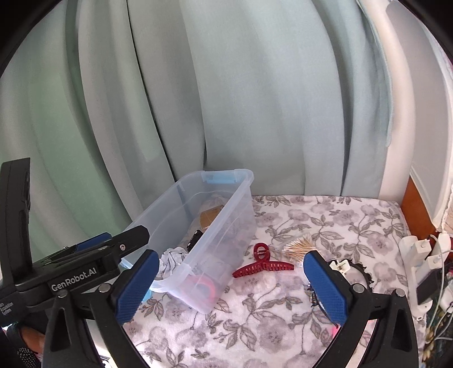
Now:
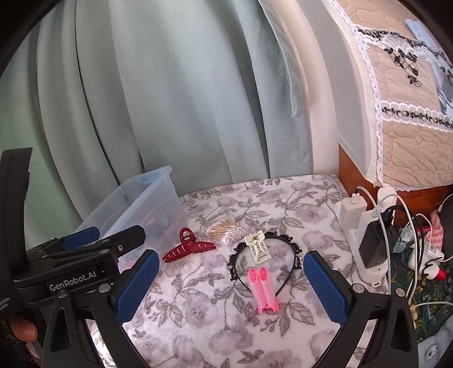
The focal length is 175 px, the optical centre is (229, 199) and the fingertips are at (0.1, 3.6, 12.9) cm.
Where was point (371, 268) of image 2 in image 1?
[421, 305]
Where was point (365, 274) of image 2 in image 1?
[415, 309]
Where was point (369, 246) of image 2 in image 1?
[428, 288]
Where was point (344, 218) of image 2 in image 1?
[412, 258]
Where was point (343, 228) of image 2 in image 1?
[406, 264]
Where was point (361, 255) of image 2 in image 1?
[417, 293]
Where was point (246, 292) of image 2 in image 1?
[324, 319]
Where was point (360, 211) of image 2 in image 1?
[425, 255]
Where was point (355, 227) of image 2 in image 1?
[416, 266]
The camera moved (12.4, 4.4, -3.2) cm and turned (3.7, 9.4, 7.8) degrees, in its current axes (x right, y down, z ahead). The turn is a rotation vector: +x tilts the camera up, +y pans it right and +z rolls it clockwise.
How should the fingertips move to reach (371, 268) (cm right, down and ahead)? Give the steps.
In image 1: (421, 305)
Lens distortion: too large to triangulate
Depth by eye ≈ 18.0 cm
Right of the camera ≈ 21.3 cm
Down from the camera ≈ 10.4 cm
From the fingertips = (right, down, depth) − fingertips = (21.3, 10.4, 18.0) − (0.1, 3.6, 12.9) = (21.2, 6.8, 5.1) cm
Between the fingers? no
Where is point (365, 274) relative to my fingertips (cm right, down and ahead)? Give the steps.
In image 1: (415, 309)
Lens distortion: too large to triangulate
Depth by eye ≈ 18.6 cm
Right of the camera ≈ 20.7 cm
Down from the camera ≈ 11.4 cm
From the fingertips = (right, down, depth) − fingertips = (20.7, 11.4, 18.6) − (0.1, 3.6, 12.9) = (20.6, 7.8, 5.7) cm
Between the fingers? no
